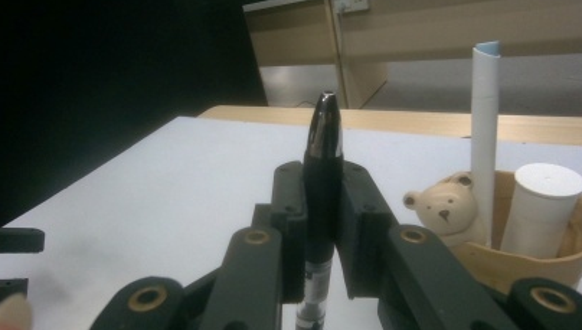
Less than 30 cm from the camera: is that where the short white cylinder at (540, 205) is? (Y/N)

Y

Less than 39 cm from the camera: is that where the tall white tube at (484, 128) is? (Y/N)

Y

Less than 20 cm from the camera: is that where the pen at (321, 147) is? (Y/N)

Y

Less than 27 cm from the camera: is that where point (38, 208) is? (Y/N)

N

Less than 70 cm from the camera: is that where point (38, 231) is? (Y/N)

Y

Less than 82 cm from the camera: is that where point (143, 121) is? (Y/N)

N

